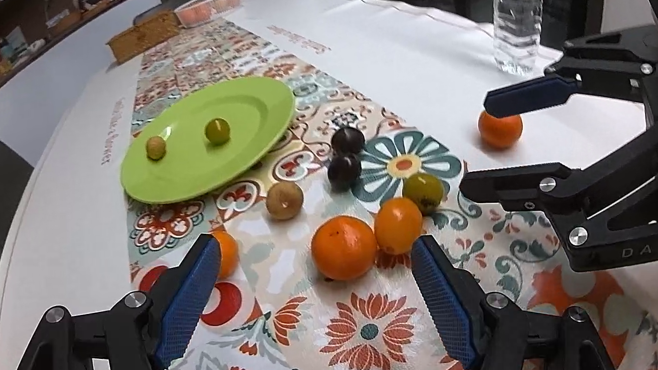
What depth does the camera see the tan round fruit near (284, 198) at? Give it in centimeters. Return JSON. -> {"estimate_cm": 22.0}
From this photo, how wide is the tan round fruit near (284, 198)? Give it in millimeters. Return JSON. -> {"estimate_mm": 27}
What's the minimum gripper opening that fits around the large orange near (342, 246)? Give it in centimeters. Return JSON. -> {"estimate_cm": 3.8}
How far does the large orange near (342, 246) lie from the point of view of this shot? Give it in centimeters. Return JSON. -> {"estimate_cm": 16.9}
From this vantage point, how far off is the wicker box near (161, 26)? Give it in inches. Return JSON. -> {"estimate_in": 35.2}
